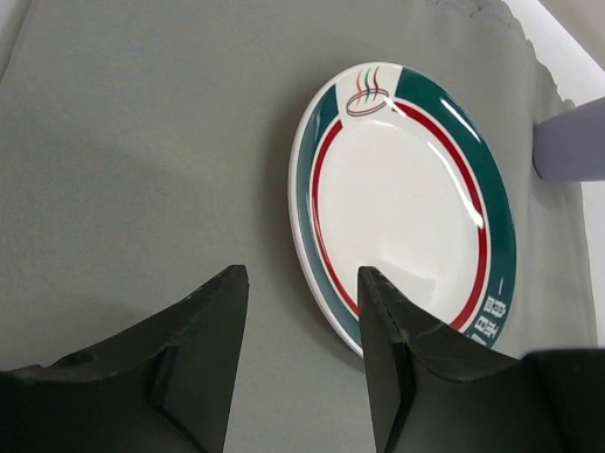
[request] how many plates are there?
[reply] there's one plate.
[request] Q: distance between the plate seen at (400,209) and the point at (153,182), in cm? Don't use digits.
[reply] sixteen centimetres
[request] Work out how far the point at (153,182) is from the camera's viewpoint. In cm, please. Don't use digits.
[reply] twenty-one centimetres
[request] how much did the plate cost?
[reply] i can't tell the plate's price from the photo.
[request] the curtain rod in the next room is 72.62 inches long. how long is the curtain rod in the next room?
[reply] 72.62 inches
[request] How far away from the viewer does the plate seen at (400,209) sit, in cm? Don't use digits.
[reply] thirty centimetres
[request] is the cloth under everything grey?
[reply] yes, the cloth is grey.
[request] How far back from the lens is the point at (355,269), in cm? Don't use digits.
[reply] twenty-six centimetres
